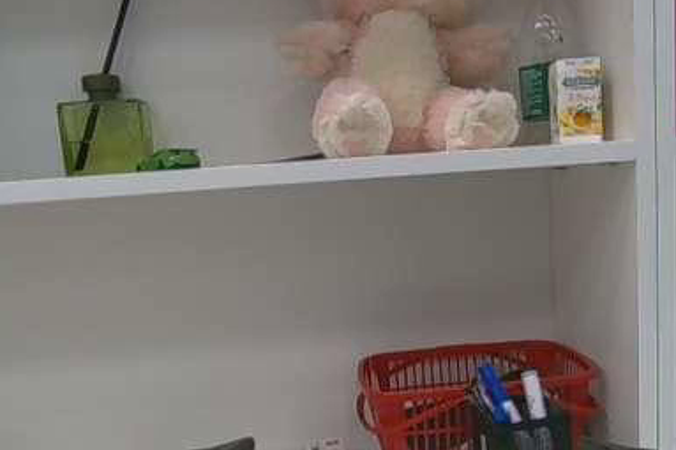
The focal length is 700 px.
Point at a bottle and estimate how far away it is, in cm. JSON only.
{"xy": [106, 127], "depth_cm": 76.1}
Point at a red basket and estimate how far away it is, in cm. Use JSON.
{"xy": [412, 401], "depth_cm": 69.4}
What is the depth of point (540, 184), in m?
0.86
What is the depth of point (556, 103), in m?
0.66
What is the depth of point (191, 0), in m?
0.79
